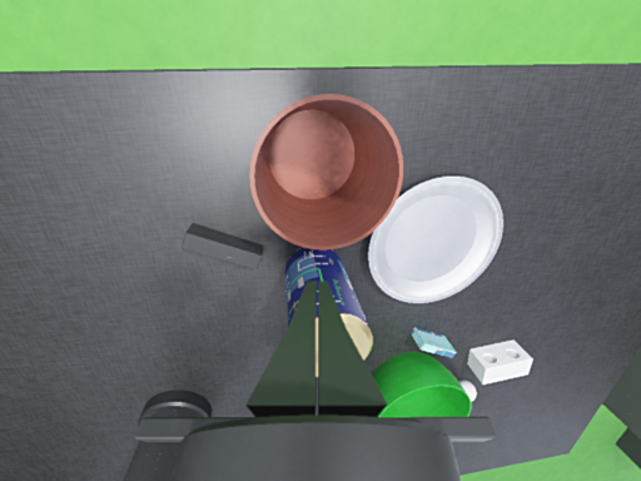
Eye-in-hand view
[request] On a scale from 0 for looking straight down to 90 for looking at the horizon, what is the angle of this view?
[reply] 27°
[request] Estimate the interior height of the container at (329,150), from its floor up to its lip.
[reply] 93 mm
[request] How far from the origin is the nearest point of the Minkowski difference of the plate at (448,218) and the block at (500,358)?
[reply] 139 mm
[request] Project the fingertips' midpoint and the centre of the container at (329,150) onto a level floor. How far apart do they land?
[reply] 38 mm
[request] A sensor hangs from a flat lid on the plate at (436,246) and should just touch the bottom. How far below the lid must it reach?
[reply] 12 mm
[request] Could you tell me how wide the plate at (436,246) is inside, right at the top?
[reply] 149 mm
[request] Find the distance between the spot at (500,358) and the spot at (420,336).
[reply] 141 mm
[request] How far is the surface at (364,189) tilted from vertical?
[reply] 4°
